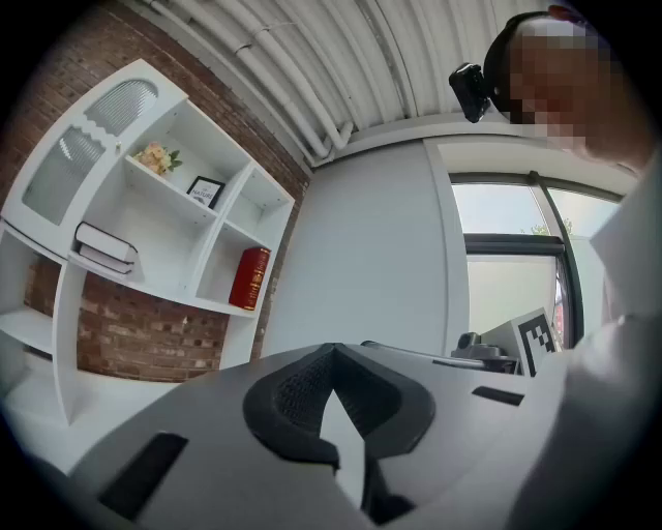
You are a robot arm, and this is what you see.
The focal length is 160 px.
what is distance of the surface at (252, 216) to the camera Approximately 86.2 cm.
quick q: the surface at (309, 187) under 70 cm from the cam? No.
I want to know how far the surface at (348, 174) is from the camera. Looks like 120.9 cm.
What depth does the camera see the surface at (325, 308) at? Around 86.3 cm.
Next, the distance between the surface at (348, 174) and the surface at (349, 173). Close to 1.3 cm.
